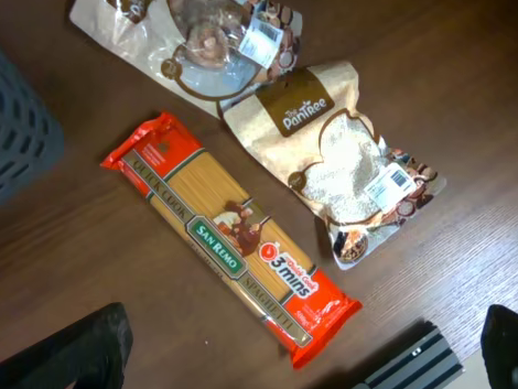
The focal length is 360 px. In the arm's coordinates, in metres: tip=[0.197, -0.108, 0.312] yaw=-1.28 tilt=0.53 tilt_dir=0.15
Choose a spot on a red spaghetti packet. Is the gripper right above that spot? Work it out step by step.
Red spaghetti packet: at (252, 256)
Going straight down, the gripper lands at: (287, 250)
Offset right in the picture ≈ -0.037 m
Offset up in the picture ≈ -0.006 m
Picture right, in the arm's axes = (cos(yaw), sin(yaw)) = (cos(-1.28), sin(-1.28)) = (0.287, -0.958)
Picture up, in the arm's axes = (-sin(yaw), cos(yaw)) = (0.958, 0.287)
Move = offset right × picture right + offset up × picture up = -0.037 × (0.287, -0.958) + (-0.006) × (0.958, 0.287) = (-0.016, 0.034) m
New position = tip + move = (0.197, -0.108) + (-0.016, 0.034) = (0.181, -0.074) m
Length of the move = √((-0.016)² + 0.034²) = 0.038 m
Lined up (within 0.02 m)? 0.038 ≥ 0.02, so no
